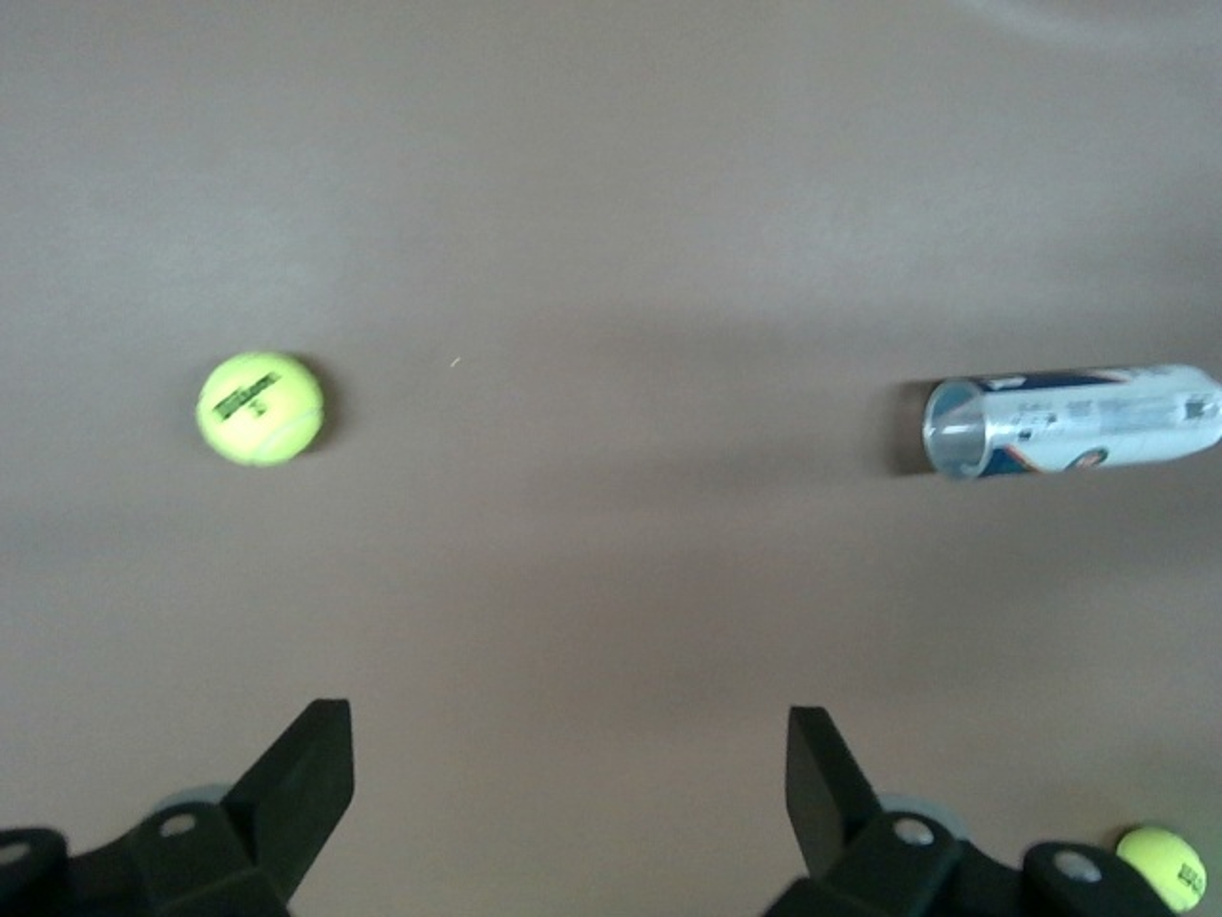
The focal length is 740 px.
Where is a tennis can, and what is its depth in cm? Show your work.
Position in the image: (1079, 423)
Edge pixels: (1068, 370), (1075, 466)
Span in the image = √((1075 - 1068)² + (466 - 370)²) = 96 px
Real span ≈ 7.1 cm
Depth = focal length · real span / span in the image = 740 · 7.1 / 96 = 54.7 cm
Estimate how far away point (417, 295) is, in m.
0.496
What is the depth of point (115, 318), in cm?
46.6
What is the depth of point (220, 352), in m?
0.482
